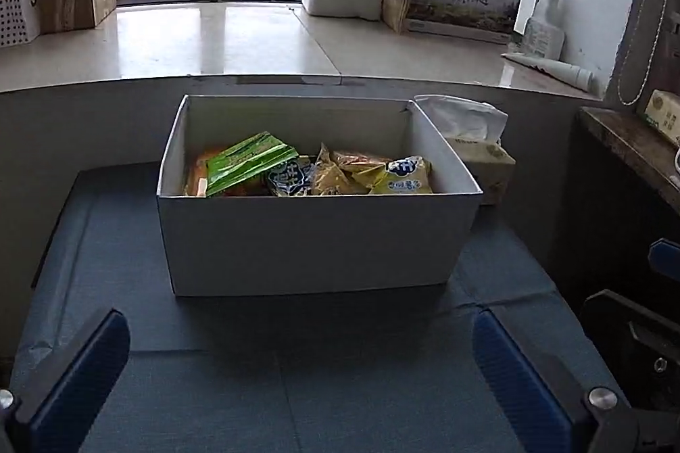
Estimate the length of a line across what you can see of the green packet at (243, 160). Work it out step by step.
True span ≈ 7.2 cm
Opposite edges: (206, 179), (282, 142)
Apparent span = √((282 − 206)² + (179 − 142)²) = 85 px
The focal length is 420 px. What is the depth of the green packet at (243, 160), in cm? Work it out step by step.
Depth = focal length × true span ÷ apparent span = 420 × 7.2 ÷ 85 = 35.6 cm
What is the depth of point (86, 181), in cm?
52.2
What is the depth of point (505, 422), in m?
0.289
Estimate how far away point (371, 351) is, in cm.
35.2
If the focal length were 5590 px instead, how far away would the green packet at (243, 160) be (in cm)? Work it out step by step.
Depth = focal length × true span ÷ apparent span = 5590 × 7.2 ÷ 85 = 473.5 cm
